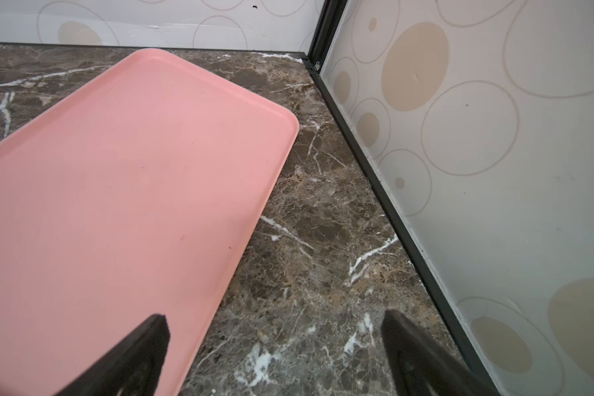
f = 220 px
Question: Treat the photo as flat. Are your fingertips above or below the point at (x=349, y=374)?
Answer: above

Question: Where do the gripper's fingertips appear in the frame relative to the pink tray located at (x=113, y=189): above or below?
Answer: below

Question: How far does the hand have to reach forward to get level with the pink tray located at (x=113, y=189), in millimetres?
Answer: 156

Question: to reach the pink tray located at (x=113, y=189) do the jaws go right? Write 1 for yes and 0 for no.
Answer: 0

